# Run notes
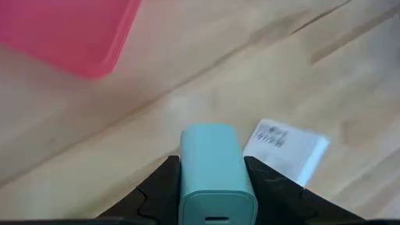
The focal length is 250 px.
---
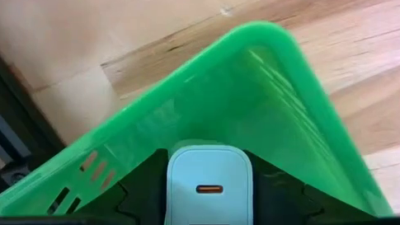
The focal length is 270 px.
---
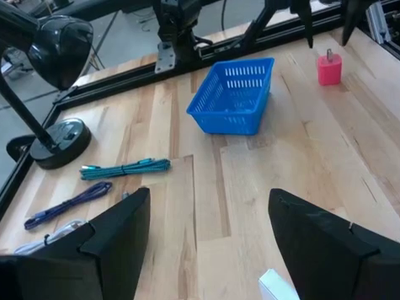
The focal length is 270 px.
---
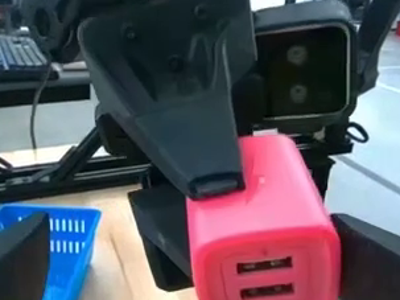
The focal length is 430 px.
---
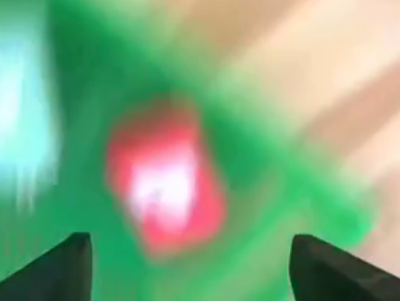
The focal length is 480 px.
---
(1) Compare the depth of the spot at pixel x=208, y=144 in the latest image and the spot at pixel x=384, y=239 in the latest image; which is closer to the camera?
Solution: The spot at pixel x=208, y=144 in the latest image is closer to the camera.
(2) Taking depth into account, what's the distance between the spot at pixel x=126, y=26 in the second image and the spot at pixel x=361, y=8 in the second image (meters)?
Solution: The distance is about 0.090 m.
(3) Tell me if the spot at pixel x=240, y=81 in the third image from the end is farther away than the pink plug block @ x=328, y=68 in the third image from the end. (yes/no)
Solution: Yes.
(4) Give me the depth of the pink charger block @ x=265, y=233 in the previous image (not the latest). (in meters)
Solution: About 0.091 m.
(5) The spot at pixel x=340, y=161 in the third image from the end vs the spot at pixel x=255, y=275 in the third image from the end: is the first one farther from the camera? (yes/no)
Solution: Yes.
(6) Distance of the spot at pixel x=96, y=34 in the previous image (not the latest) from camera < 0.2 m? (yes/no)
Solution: Yes.
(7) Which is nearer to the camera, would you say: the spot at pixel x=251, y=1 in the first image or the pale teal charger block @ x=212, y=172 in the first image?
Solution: The pale teal charger block @ x=212, y=172 in the first image is closer.
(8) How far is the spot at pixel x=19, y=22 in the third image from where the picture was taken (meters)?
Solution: Close to 0.380 m.
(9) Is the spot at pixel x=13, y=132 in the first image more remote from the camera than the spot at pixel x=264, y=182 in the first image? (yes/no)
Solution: Yes.
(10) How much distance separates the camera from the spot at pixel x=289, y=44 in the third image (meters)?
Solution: I'd say 0.594 m.
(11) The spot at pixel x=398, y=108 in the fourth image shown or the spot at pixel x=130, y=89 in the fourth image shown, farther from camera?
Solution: The more distant is the spot at pixel x=398, y=108 in the fourth image shown.
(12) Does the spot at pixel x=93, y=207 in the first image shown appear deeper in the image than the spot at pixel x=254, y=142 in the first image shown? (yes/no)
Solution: No.
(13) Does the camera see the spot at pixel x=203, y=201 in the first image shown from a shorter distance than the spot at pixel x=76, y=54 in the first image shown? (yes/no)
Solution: Yes.
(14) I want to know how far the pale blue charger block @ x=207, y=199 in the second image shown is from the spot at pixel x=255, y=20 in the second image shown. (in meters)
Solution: ~0.069 m
